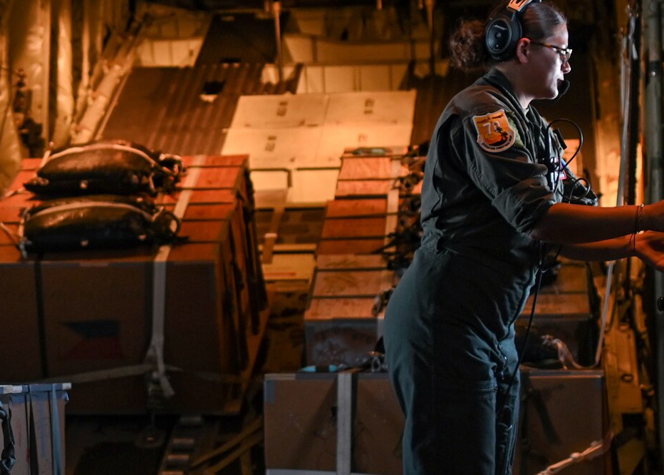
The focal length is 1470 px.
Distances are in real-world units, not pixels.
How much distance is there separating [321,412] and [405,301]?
1.85m

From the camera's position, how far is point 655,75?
26.5 ft

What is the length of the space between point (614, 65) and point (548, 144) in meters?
8.95

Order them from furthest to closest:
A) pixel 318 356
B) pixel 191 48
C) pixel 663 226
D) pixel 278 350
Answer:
pixel 191 48, pixel 278 350, pixel 318 356, pixel 663 226

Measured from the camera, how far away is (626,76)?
28.1ft

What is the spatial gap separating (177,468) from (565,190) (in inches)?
160

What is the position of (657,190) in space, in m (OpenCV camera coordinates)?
(1.70, -0.25, 7.86)

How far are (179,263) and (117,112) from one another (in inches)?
211

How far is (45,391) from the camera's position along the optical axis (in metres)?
5.16

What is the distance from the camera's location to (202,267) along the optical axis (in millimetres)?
8087

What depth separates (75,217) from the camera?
824cm

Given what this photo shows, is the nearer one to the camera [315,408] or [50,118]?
[315,408]

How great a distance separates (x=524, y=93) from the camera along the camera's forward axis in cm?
435

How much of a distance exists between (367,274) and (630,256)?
15.6 ft

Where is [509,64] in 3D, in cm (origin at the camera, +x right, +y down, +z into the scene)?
(52, -50, 434)

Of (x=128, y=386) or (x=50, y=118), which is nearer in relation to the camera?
(x=128, y=386)

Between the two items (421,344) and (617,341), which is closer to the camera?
(421,344)

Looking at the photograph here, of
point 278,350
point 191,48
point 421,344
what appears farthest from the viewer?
point 191,48

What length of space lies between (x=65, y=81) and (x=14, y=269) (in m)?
4.87

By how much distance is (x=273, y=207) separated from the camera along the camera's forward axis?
12028 mm

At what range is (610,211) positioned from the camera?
3644 millimetres

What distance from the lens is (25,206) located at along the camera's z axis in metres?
8.85

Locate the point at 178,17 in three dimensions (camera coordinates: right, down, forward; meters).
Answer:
(-1.57, -2.25, 15.04)
